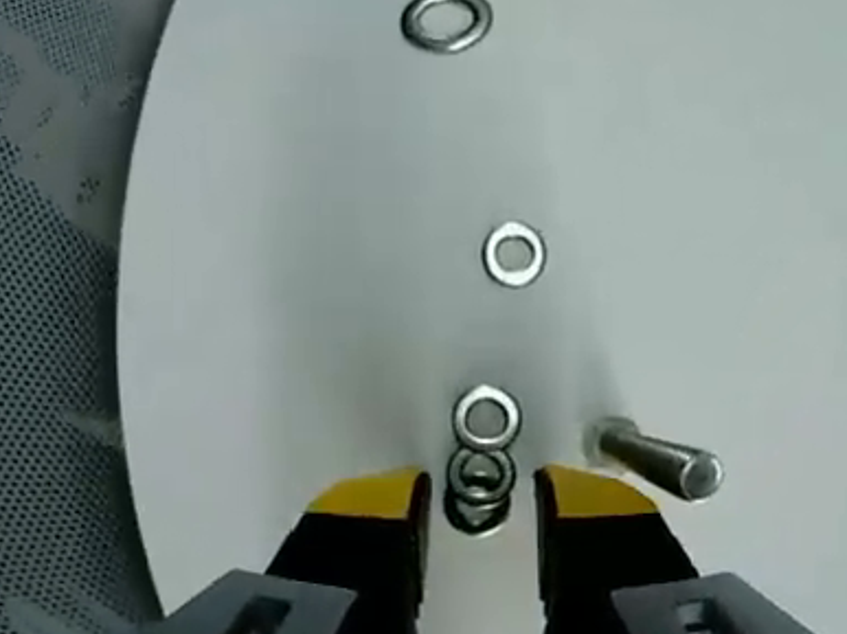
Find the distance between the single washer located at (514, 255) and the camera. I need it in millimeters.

138 mm

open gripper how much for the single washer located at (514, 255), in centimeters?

1.8 cm

